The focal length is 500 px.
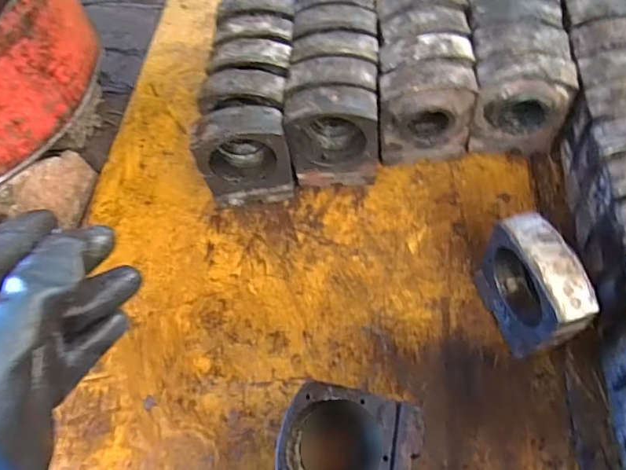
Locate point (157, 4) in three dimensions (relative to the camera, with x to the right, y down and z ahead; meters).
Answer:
(-0.419, -0.621, 1.358)

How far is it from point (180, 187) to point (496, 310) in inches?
25.34

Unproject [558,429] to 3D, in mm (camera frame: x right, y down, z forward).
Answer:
(353, 279, 723)

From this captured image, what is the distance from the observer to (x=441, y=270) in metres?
0.869

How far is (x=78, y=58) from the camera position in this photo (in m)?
0.861

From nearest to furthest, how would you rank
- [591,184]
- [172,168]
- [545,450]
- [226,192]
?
1. [545,450]
2. [591,184]
3. [226,192]
4. [172,168]

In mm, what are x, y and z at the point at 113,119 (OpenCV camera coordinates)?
(-460, -265, 1164)

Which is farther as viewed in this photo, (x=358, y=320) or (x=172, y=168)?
(x=172, y=168)

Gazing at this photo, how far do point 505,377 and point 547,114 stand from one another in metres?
0.459

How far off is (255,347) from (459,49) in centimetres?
62.8

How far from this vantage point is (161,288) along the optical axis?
904 mm

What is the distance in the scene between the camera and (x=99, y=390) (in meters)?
0.818

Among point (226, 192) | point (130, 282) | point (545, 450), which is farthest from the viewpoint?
point (226, 192)

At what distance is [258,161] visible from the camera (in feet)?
3.180

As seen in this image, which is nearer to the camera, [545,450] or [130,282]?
[130,282]

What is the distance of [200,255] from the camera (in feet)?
3.075

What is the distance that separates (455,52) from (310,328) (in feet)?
1.792

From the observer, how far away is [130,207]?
1010 millimetres

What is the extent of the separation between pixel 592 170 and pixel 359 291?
0.416 meters

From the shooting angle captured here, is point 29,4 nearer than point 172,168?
Yes

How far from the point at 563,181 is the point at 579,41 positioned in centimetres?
24.4

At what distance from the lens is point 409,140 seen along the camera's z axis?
0.929 meters

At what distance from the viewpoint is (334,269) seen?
893mm
